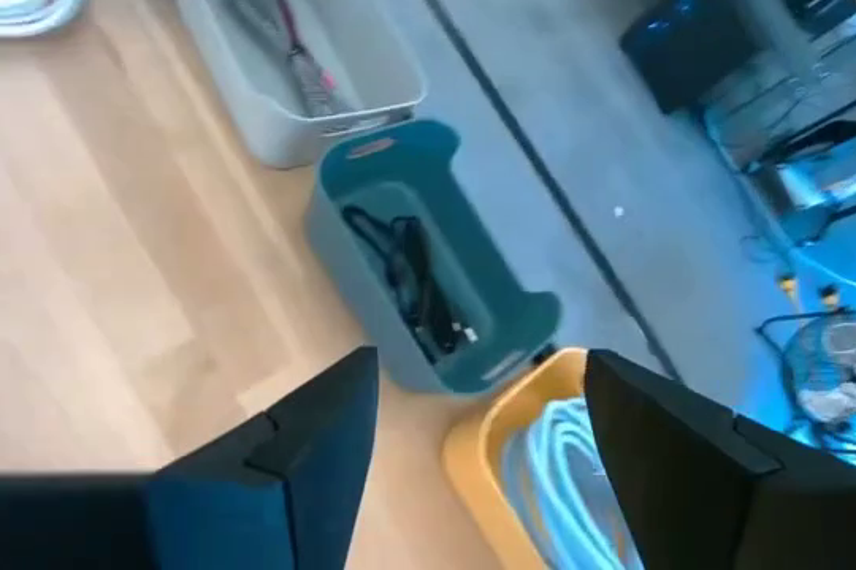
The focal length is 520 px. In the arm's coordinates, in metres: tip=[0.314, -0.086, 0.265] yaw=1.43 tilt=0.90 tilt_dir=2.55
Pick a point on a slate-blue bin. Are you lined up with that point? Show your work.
Slate-blue bin: pixel (427, 285)
Spot straight below the gripper: (245, 464)
Error right in the image ≈ 0.122 m
Error up in the image ≈ 0.148 m
Image right, in the arm's axes = (cos(yaw), sin(yaw)) = (cos(1.43), sin(1.43)) = (0.140, 0.990)
Image up, in the arm's axes = (-sin(yaw), cos(yaw)) = (-0.990, 0.140)
Move = error right · image right + error up · image up = 0.122 · (0.140, 0.990) + 0.148 · (-0.990, 0.140) = (-0.129, 0.142) m
Target = tip + move = (0.314, -0.086) + (-0.129, 0.142) = (0.185, 0.056) m
Distance to move = √((-0.129)² + 0.142²) = 0.192 m
Lined up (within 0.02 m)? 0.192 ≥ 0.02, so no
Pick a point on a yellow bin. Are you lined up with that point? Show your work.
Yellow bin: pixel (528, 436)
Spot straight below the gripper: (245, 464)
Error right in the image ≈ 0.167 m
Error up in the image ≈ 0.020 m
Image right, in the arm's axes = (cos(yaw), sin(yaw)) = (cos(1.43), sin(1.43)) = (0.140, 0.990)
Image up, in the arm's axes = (-sin(yaw), cos(yaw)) = (-0.990, 0.140)
Move = error right · image right + error up · image up = 0.167 · (0.140, 0.990) + 0.020 · (-0.990, 0.140) = (0.004, 0.168) m
Target = tip + move = (0.314, -0.086) + (0.004, 0.168) = (0.318, 0.082) m
Distance to move = √(0.004² + 0.168²) = 0.168 m
Lined up (within 0.02 m)? 0.168 ≥ 0.02, so no
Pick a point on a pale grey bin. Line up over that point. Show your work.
Pale grey bin: pixel (322, 72)
Spot straight below the gripper: (245, 464)
Error right in the image ≈ 0.012 m
Error up in the image ≈ 0.330 m
Image right, in the arm's axes = (cos(yaw), sin(yaw)) = (cos(1.43), sin(1.43)) = (0.140, 0.990)
Image up, in the arm's axes = (-sin(yaw), cos(yaw)) = (-0.990, 0.140)
Move = error right · image right + error up · image up = 0.012 · (0.140, 0.990) + 0.330 · (-0.990, 0.140) = (-0.325, 0.058) m
Target = tip + move = (0.314, -0.086) + (-0.325, 0.058) = (-0.011, -0.028) m
Distance to move = √((-0.325)² + 0.058²) = 0.330 m
Lined up to begin with (within 0.02 m)? 0.330 ≥ 0.02, so no
